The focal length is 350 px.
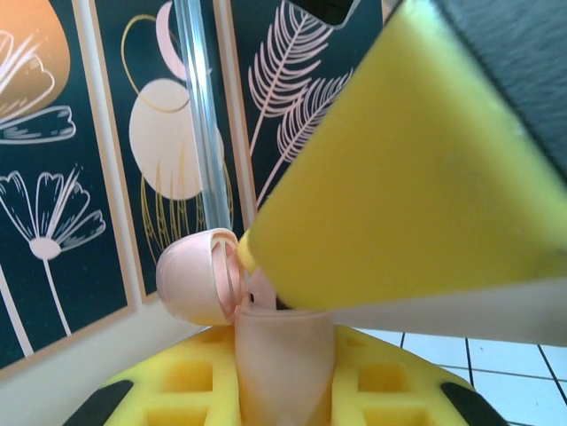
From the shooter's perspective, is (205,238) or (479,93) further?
(205,238)

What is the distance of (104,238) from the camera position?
0.578m

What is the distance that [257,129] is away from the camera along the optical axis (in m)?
0.771

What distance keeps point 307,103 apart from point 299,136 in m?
0.068

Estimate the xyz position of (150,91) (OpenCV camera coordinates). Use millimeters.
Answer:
(-259, -242, 685)

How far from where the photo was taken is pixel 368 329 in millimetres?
669

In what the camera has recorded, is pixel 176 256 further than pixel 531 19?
Yes

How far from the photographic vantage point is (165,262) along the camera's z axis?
0.248 ft

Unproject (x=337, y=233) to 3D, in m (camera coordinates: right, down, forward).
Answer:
(0.008, 0.003, 0.050)

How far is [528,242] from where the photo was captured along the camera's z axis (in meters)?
0.036

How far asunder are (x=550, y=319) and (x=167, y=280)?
0.733 meters

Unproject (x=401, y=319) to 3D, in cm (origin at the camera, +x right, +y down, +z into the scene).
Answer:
(24.2, 21.1, 70.5)

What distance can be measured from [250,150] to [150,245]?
0.297 m

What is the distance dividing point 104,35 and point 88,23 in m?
0.030

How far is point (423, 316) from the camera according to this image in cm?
68.6

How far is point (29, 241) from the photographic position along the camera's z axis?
18.63 inches

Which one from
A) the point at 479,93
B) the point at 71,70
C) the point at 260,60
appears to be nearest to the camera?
the point at 479,93

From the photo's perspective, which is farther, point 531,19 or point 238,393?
point 238,393

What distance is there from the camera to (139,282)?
2.094ft

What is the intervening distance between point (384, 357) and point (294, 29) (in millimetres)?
741

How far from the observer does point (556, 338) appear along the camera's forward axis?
598 mm

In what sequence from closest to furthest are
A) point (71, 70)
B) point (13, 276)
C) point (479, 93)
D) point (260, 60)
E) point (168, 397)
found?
point (479, 93), point (168, 397), point (13, 276), point (71, 70), point (260, 60)

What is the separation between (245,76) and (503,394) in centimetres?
71.4
